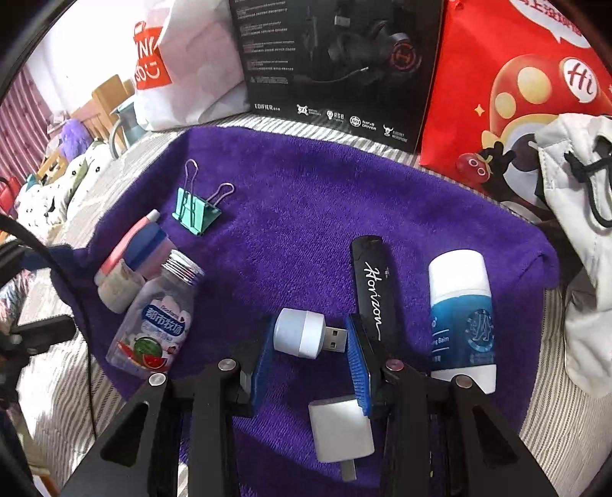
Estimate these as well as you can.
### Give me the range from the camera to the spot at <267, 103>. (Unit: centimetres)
23.5cm

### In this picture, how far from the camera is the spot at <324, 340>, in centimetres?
11.0cm

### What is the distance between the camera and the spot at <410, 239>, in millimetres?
148mm

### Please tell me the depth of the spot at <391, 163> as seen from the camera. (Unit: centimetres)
14.2cm

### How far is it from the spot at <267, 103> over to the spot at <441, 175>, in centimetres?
21.2cm

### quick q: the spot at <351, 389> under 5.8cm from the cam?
no

